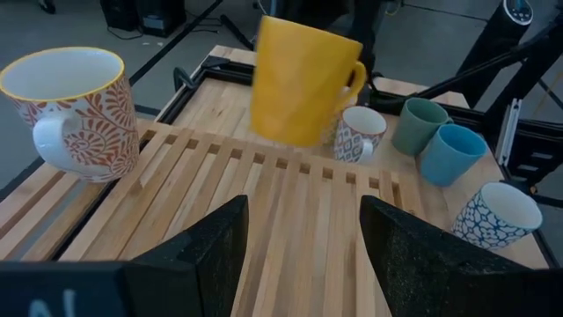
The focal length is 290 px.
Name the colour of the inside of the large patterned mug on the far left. Yellow
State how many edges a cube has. Twelve
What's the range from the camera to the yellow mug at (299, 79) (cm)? 22.1 centimeters
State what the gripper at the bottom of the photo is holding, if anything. Nothing
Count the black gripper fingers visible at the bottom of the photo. Two
